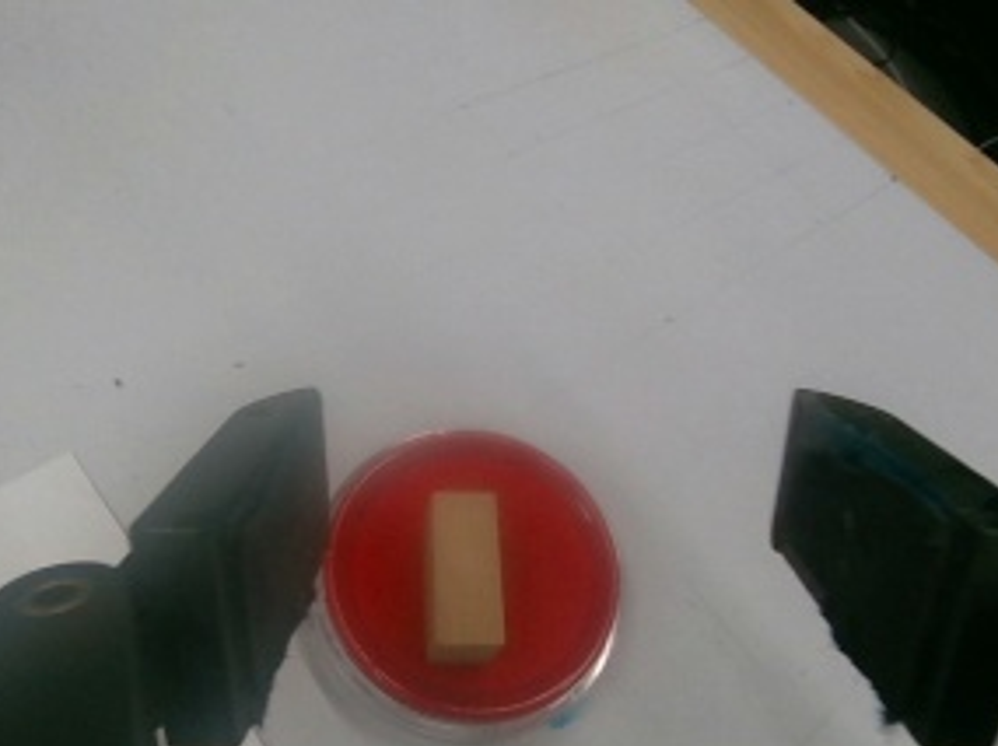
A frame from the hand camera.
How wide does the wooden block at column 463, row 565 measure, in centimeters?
1.6 cm.
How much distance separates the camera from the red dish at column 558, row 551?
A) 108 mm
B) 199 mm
B
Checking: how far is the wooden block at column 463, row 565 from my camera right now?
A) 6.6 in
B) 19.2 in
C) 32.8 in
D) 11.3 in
A
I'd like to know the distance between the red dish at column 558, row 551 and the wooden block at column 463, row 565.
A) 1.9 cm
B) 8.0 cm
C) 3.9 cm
C
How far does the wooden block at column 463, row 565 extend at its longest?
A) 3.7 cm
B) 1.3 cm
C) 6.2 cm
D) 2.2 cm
A
